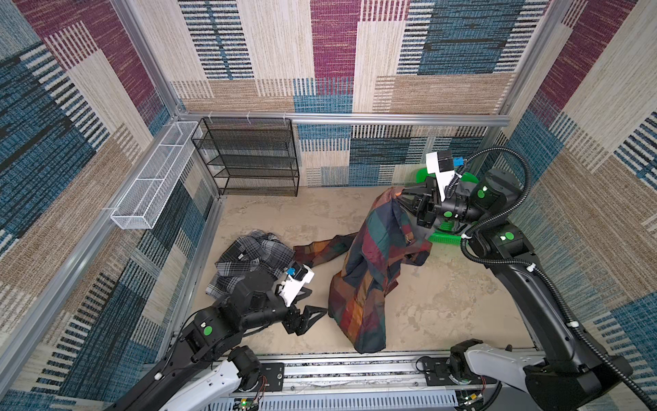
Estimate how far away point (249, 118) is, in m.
0.932
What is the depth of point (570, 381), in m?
0.375
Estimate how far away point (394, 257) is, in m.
0.713
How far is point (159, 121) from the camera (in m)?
0.876
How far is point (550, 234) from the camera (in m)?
0.794
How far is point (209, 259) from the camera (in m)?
0.999
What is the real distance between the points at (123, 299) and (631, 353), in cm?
125.4
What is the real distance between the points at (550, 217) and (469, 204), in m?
0.485
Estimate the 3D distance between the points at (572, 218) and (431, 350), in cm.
55.1
